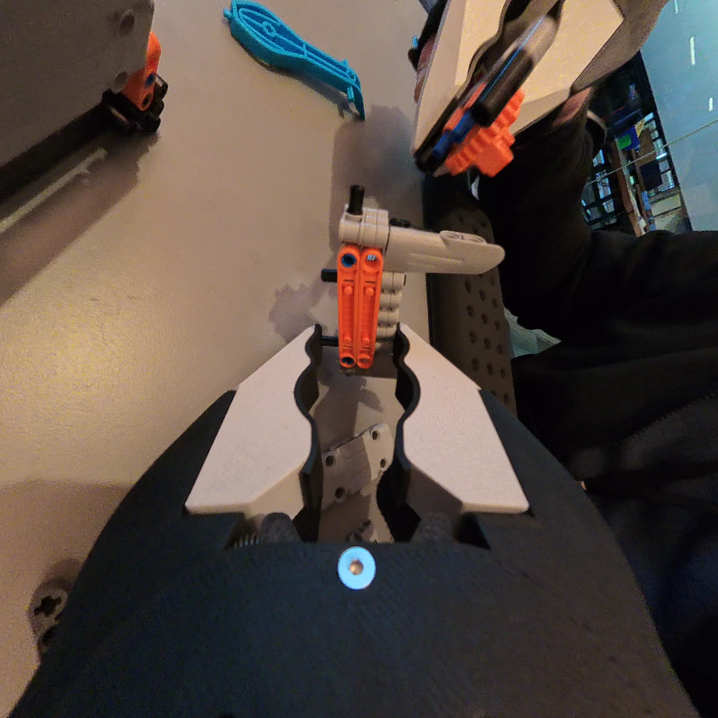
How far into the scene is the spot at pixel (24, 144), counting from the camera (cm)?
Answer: Looks like 7.1 cm.
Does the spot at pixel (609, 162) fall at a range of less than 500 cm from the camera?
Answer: yes
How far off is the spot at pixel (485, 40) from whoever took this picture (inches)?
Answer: It's about 4.6 in away.
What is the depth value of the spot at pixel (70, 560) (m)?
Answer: About 0.087 m.
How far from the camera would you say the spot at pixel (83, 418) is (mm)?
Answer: Maybe 95 mm.
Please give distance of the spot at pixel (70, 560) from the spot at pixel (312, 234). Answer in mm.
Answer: That's roughly 164 mm.
